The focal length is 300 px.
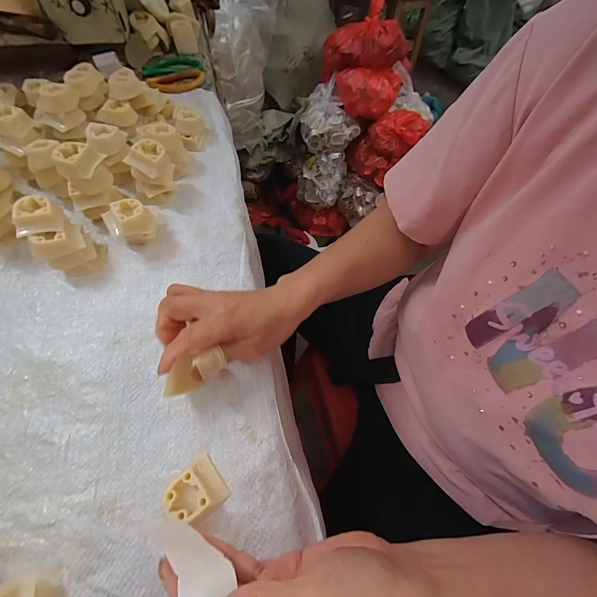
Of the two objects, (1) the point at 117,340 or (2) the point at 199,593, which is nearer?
(2) the point at 199,593

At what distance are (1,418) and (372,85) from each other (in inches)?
48.74

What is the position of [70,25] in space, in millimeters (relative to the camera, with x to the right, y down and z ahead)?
(-357, -428, 469)

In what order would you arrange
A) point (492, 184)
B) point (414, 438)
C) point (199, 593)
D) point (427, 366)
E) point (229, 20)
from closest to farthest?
1. point (199, 593)
2. point (492, 184)
3. point (427, 366)
4. point (414, 438)
5. point (229, 20)

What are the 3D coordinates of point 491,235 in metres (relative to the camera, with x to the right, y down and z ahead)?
(0.144, -0.047, 0.224)

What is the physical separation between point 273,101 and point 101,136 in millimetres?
1055

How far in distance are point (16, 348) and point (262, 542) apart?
28.4 cm

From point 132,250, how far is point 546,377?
15.88 inches

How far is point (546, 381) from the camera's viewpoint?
0.661ft

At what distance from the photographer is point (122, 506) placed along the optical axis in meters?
0.231

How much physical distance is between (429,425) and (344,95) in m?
1.143

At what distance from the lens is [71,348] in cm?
28.6

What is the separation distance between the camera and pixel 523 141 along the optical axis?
0.200 metres

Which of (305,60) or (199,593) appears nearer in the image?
(199,593)

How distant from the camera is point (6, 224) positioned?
0.329m

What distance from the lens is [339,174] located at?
1183 millimetres

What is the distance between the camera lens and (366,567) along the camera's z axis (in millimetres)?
159

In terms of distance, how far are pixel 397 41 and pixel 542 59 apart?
1113mm

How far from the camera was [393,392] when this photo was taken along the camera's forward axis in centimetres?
36.4

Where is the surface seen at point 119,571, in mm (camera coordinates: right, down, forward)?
(-126, 193, 212)

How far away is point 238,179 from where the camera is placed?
1.381 feet

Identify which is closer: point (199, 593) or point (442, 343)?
point (199, 593)

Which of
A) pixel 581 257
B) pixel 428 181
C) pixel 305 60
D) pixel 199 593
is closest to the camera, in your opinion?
pixel 199 593
